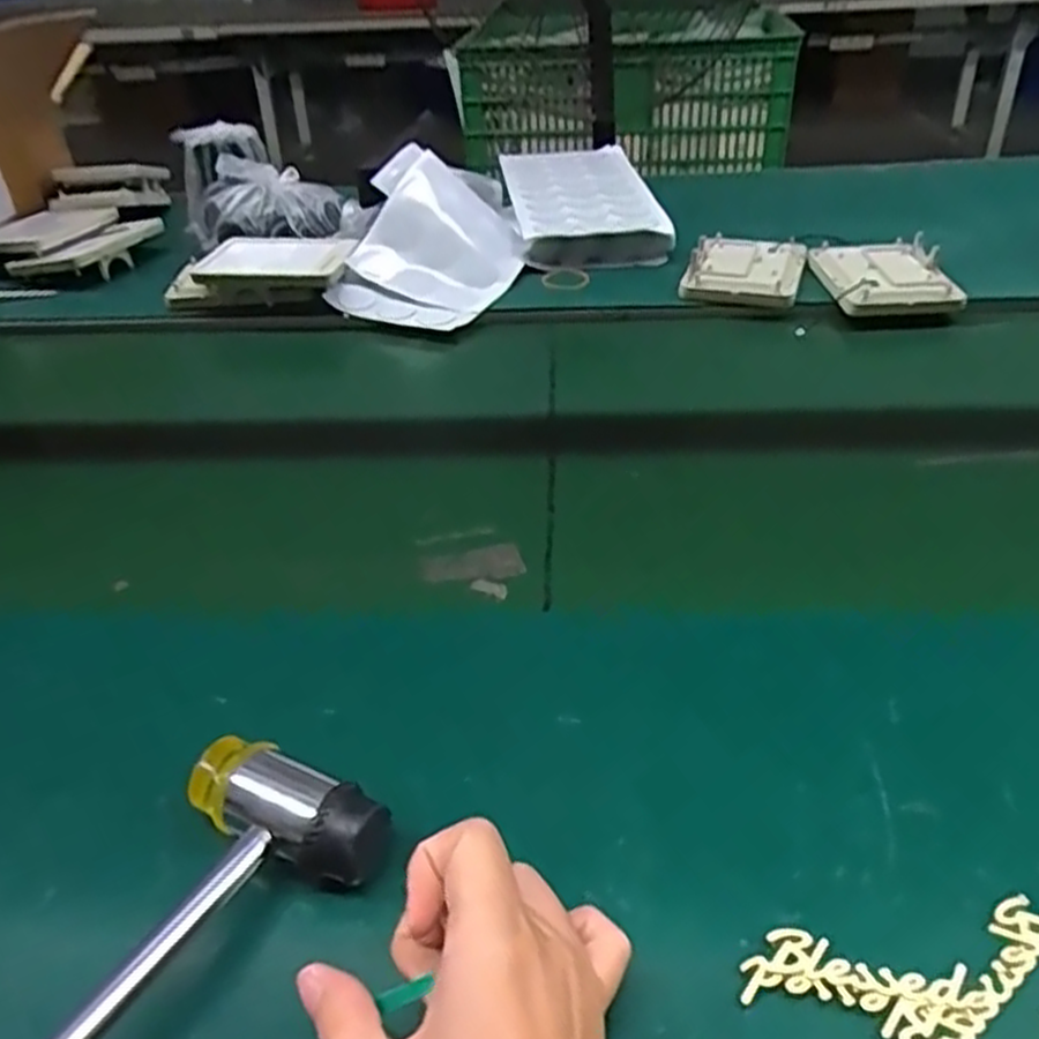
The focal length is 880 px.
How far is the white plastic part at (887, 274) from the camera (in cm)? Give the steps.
Opposite edges: (808, 253), (966, 303)
Actual size ≈ 14.8 cm
Size in the image = √((966 - 808)² + (303 - 253)²) = 166 px
Distance = focal length × actual size / size in the image = 880 × 14.8 / 166 = 78.5 cm
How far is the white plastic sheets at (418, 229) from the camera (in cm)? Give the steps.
Opposite edges: (430, 150), (357, 318)
Actual size ≈ 17.3 cm
Size in the image = √((430 - 357)² + (318 - 150)²) = 183 px
Distance = focal length × actual size / size in the image = 880 × 17.3 / 183 = 83.2 cm
